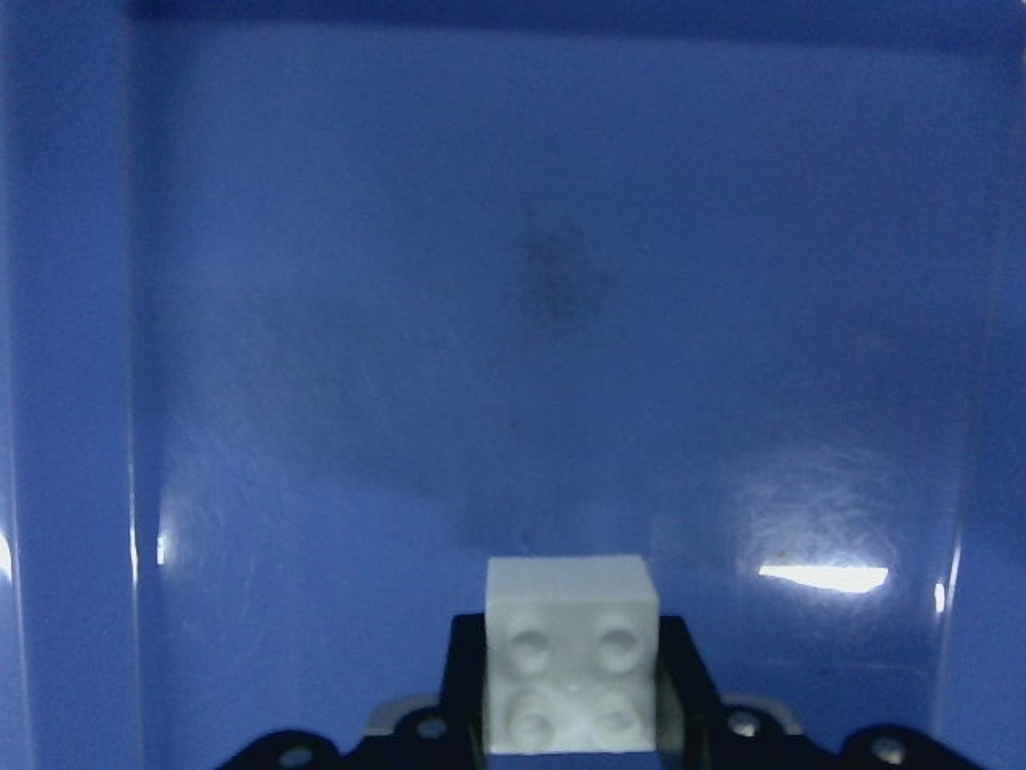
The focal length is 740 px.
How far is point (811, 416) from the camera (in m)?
0.187
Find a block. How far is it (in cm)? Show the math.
Pixel: (571, 624)
Edge pixels: (488, 655), (654, 655)
Apparent span = 654 - 488 = 166 px
Actual span ≈ 3.2 cm
Distance = focal length · actual span / apparent span = 740 · 3.2 / 166 = 14.3 cm
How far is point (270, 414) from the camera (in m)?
0.200
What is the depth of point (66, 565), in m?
0.190
